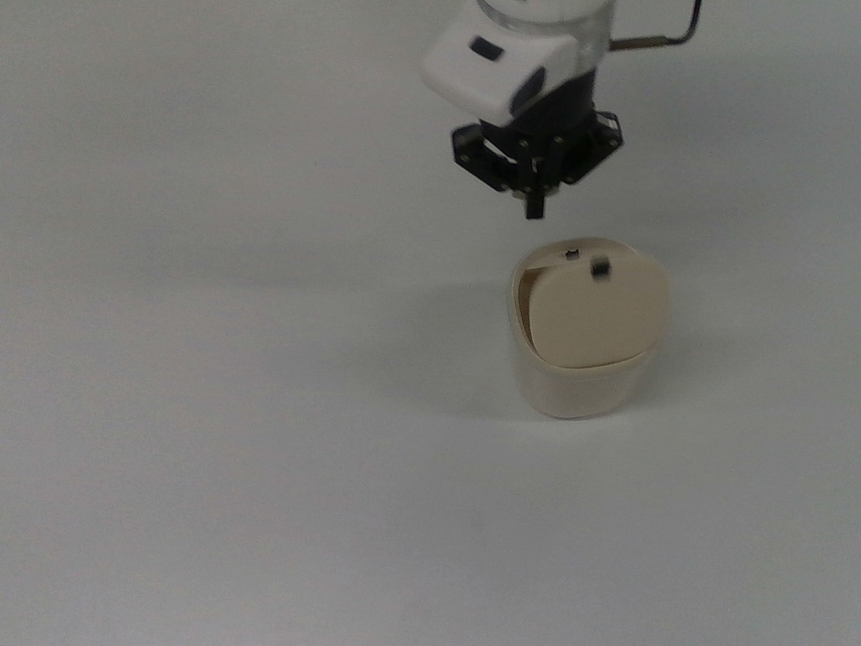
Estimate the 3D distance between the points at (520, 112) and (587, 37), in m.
0.07
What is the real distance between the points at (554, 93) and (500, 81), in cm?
6.7
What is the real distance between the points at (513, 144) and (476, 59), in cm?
12.8
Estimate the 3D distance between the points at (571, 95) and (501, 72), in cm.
7.9
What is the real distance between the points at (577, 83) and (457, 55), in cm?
8.9
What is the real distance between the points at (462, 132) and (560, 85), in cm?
10.6
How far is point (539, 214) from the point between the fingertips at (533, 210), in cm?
1.4
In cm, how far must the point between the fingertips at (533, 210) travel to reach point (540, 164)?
4.7
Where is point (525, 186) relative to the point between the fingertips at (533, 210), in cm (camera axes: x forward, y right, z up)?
-4.7, -0.7, 1.3
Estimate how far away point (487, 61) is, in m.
0.52
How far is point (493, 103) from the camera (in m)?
0.51
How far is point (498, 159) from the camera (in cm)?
68.0
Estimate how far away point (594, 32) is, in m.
0.53
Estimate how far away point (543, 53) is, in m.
0.51
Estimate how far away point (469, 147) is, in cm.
64.4
